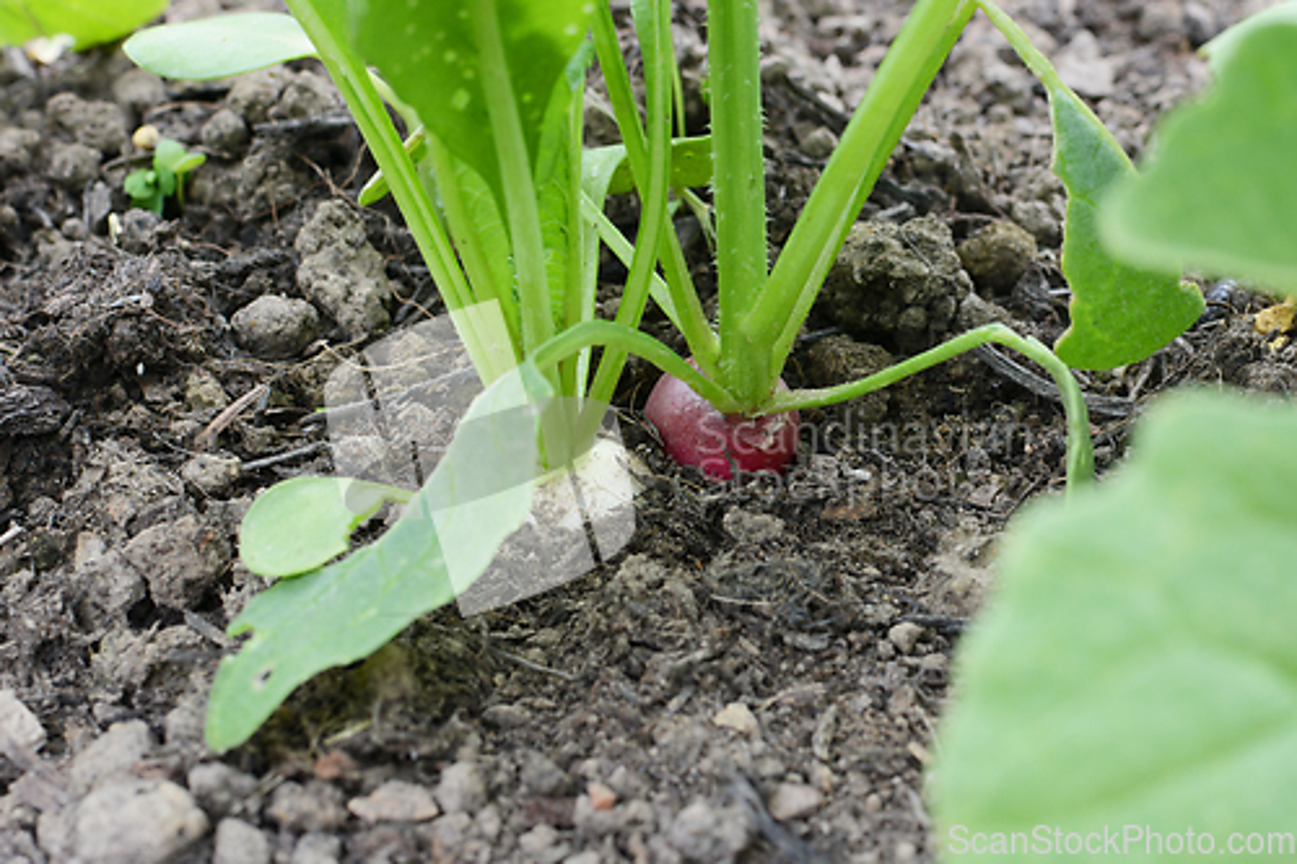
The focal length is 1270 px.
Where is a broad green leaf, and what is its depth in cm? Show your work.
Location: (390, 566)
Edges: (208, 738), (546, 395)
Size in pixels = √((546 - 208)² + (738 - 395)²) = 482 px
True size ≈ 6.2 cm
Depth = focal length × true size / size in pixels = 1270 × 6.2 / 482 = 16.3 cm
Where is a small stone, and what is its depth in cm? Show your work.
Location: (180, 561)
Edges: (133, 566), (229, 551)
Size in pixels = √((229 - 133)² + (566 - 551)²) = 97 px
True size ≈ 1.5 cm
Depth = focal length × true size / size in pixels = 1270 × 1.5 / 97 = 19.6 cm
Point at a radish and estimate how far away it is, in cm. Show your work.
Location: (719, 432)
Edges: (644, 408), (795, 457)
Size in pixels = √((795 - 644)² + (457 - 408)²) = 159 px
True size ≈ 2.8 cm
Depth = focal length × true size / size in pixels = 1270 × 2.8 / 159 = 22.4 cm
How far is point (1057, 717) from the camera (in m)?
0.120
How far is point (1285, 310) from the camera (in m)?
0.242
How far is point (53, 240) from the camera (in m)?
0.276
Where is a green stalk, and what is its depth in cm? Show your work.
Location: (953, 348)
Edges: (776, 395), (1082, 403)
Size in pixels = √((1082 - 776)² + (403 - 395)²) = 306 px
True size ≈ 4.4 cm
Depth = focal length × true size / size in pixels = 1270 × 4.4 / 306 = 18.3 cm
